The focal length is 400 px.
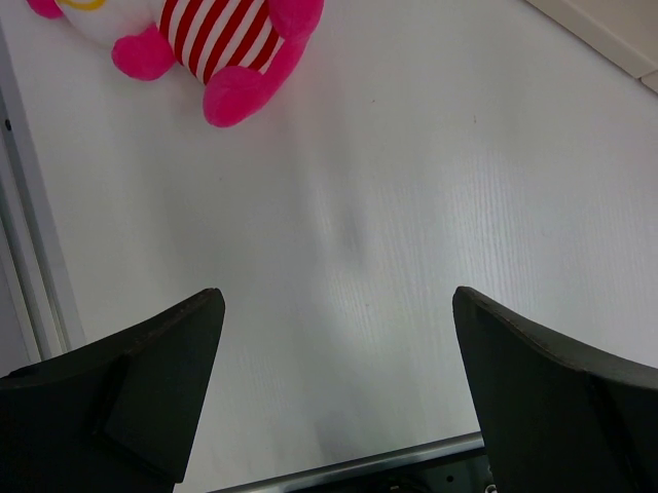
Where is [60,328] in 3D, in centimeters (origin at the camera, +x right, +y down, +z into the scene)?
(-22.5, 6.7, 32.6)

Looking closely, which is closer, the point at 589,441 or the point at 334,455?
the point at 589,441

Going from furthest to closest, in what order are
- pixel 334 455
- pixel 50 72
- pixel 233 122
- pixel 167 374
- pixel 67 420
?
pixel 334 455, pixel 50 72, pixel 233 122, pixel 167 374, pixel 67 420

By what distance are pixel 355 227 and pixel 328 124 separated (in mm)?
86

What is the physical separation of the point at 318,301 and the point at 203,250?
0.103 m

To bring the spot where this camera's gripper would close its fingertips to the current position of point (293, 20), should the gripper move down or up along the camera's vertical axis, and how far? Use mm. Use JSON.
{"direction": "up", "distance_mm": 162}

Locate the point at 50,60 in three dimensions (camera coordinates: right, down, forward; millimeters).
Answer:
(-216, -143, 303)

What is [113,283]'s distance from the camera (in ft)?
1.058

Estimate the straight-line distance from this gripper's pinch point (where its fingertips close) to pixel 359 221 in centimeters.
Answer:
18.9

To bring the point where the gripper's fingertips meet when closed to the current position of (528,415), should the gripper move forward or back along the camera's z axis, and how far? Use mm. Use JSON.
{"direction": "back", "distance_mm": 59}

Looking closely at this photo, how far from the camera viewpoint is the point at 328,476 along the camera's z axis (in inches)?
13.86

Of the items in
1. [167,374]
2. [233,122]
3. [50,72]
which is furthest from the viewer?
[50,72]

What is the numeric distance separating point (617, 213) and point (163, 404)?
390mm

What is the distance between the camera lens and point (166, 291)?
0.326 m

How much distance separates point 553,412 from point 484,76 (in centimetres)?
31.4

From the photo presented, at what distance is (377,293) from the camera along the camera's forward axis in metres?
0.340

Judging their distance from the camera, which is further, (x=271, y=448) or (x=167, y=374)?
(x=271, y=448)

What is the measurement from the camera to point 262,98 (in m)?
0.274

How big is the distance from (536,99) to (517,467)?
32.2cm

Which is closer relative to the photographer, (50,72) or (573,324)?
(50,72)

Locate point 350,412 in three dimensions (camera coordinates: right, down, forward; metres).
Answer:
(0.014, 0.144, 0.349)

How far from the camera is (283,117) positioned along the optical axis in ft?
1.050

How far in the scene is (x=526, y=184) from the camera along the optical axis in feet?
1.117

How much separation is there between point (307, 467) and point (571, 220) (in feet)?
1.037

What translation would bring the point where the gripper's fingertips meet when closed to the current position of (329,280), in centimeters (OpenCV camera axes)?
(-0.5, 0.9, 18.7)

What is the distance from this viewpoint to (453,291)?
13.59 inches

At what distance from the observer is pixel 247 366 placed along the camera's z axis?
0.338 meters
